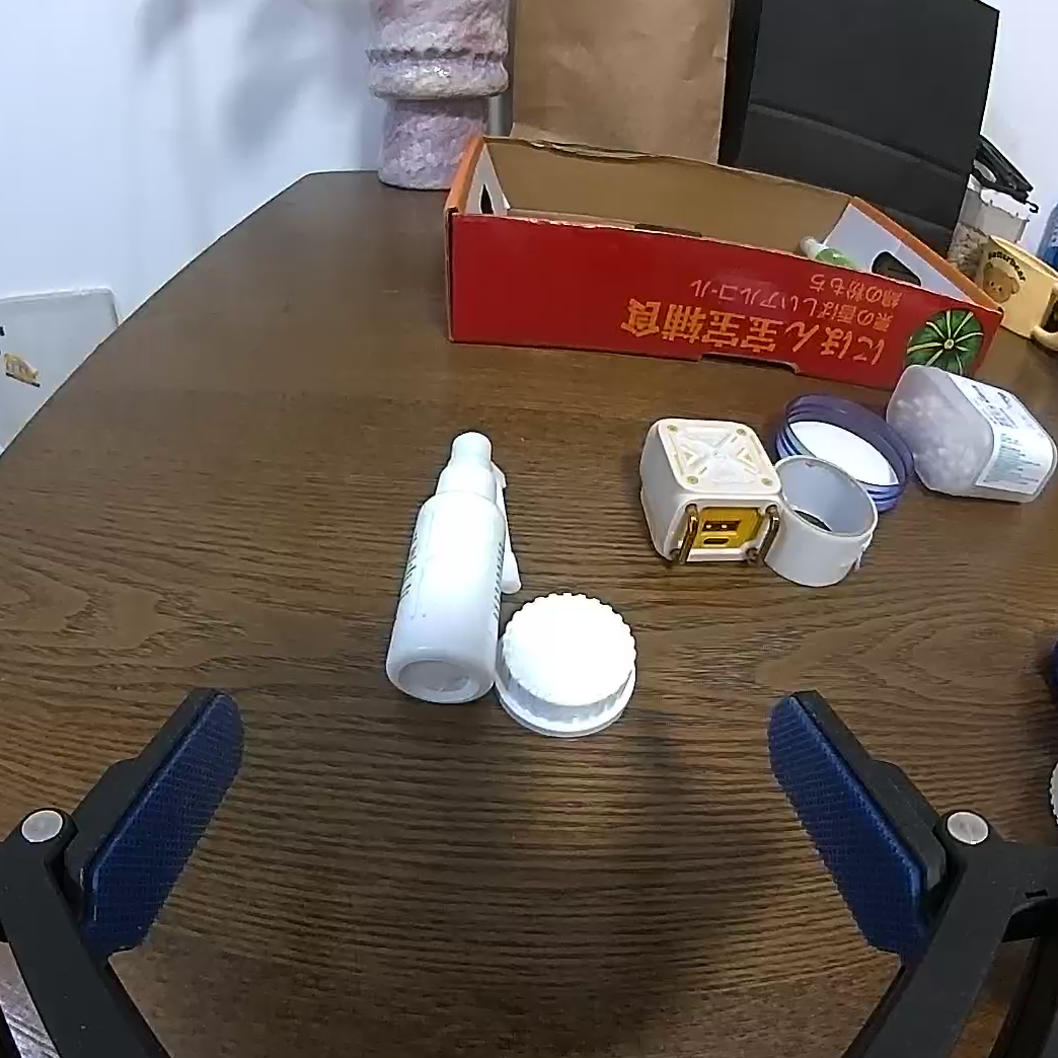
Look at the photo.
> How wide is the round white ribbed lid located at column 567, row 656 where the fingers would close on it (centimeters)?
Approximately 3.7 cm
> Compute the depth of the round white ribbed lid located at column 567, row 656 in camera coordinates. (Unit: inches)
Approximately 6.4 in
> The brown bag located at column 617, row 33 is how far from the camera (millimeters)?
Approximately 446 mm
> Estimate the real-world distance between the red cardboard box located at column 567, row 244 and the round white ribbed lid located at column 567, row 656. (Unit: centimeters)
Approximately 19.2 cm
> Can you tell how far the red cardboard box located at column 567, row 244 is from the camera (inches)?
Approximately 10.5 in
